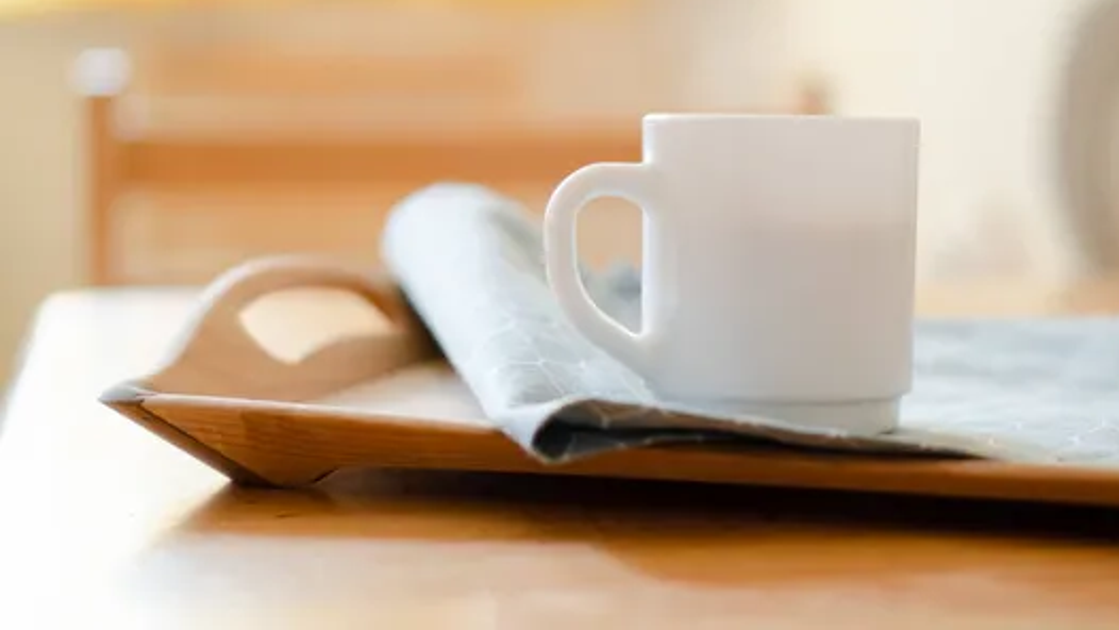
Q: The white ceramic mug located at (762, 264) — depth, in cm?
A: I'd estimate 74.1cm.
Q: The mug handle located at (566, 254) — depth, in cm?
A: I'd estimate 76.7cm.
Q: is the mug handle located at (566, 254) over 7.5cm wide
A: no
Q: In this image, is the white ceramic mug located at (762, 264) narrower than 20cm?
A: yes
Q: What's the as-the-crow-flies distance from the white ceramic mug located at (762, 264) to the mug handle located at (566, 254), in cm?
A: 5.8cm or so.
